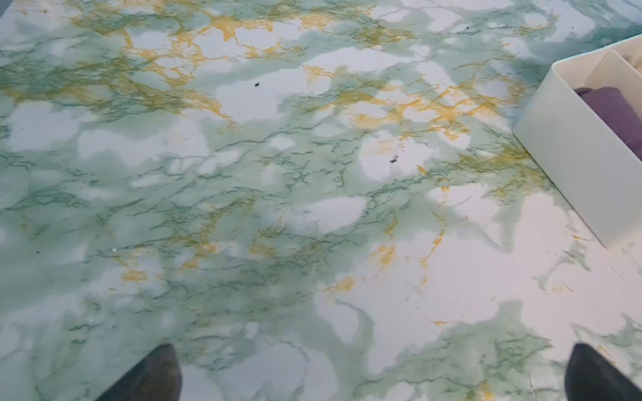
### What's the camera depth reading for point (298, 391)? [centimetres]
23.2

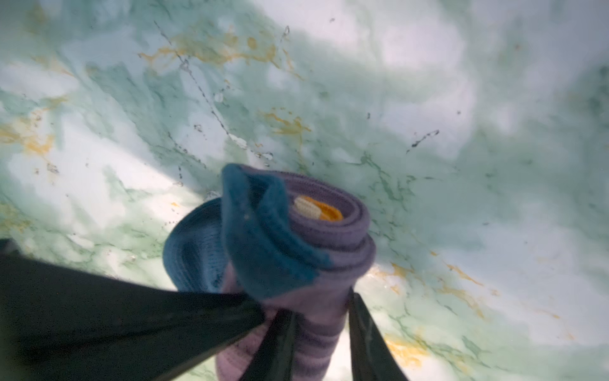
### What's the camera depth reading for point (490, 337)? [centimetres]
11.0

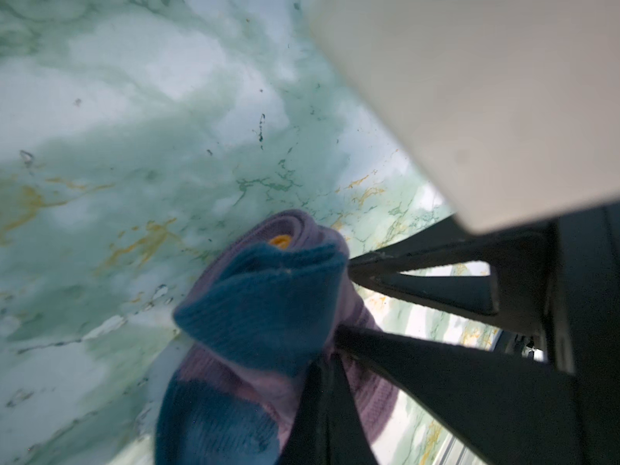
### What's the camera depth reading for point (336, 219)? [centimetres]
14.8

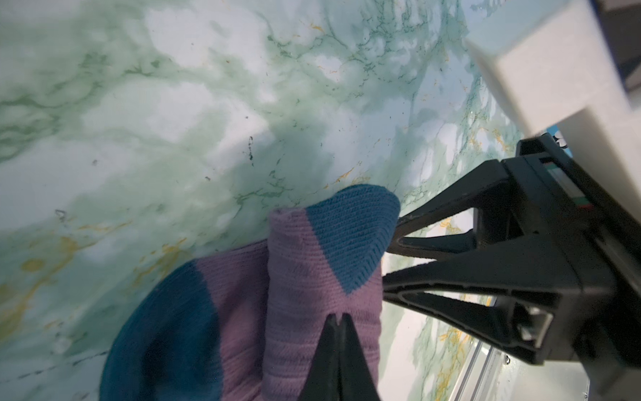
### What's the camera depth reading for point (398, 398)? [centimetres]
19.7

